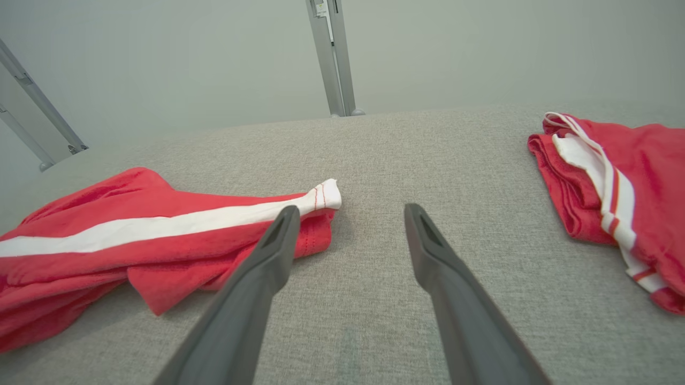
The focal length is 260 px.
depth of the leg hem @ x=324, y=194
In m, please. about 0.179 metres
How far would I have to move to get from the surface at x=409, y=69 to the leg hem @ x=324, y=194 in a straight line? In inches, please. about 22.5 inches
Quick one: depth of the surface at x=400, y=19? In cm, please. about 57.3 centimetres
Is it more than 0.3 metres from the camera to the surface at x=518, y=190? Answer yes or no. no
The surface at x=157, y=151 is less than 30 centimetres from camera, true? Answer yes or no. no
